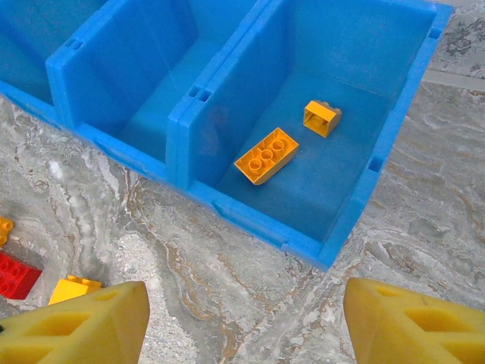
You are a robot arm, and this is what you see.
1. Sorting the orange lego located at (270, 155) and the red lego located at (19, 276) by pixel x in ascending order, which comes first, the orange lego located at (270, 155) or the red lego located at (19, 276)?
the red lego
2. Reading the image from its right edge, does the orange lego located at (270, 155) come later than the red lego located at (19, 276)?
no
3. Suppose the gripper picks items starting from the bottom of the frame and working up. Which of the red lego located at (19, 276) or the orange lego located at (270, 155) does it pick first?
the red lego
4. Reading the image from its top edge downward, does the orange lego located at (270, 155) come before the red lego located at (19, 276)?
yes
